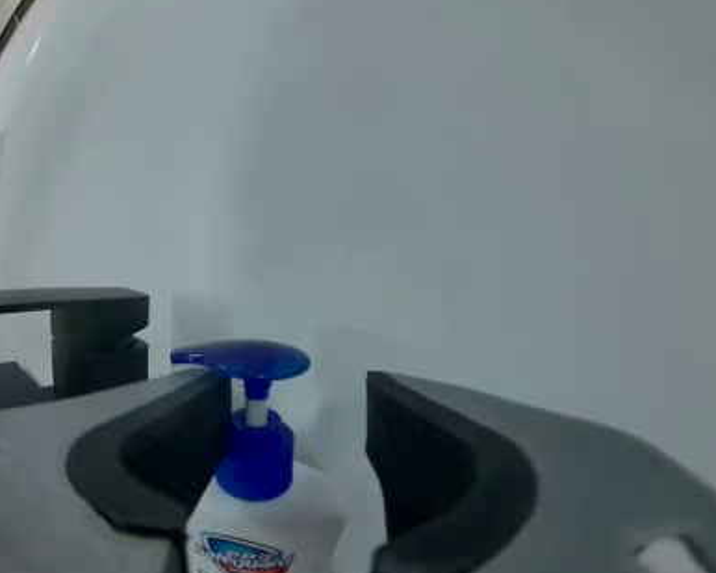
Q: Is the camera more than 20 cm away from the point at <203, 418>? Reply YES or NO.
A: NO
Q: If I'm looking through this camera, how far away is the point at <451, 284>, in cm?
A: 12.7 cm
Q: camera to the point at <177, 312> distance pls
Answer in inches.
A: 6.4 in
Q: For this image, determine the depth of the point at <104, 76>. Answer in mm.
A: 182 mm
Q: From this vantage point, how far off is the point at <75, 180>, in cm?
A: 19.4 cm
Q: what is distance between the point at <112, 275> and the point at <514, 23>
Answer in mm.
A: 336 mm
